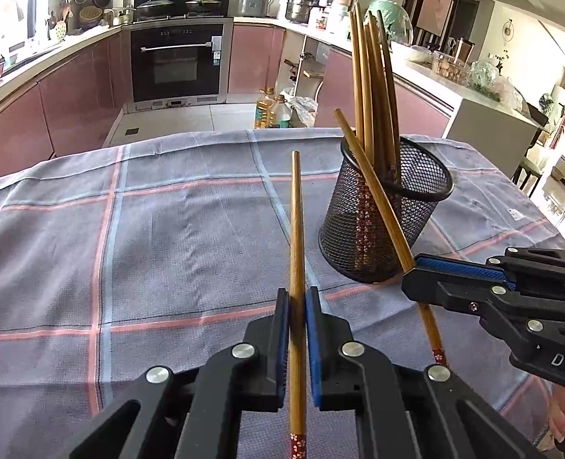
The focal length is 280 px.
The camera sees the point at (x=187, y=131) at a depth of 1849 millimeters.
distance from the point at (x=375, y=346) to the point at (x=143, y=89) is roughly 2461 millimeters
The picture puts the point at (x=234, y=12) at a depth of 1900 millimeters.
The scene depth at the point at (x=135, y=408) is 55 millimeters.
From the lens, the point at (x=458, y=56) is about 875 millimeters away.
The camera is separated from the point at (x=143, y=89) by 1909 millimeters.
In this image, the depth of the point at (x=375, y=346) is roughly 182 millimeters.
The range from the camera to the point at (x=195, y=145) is 317 millimeters.
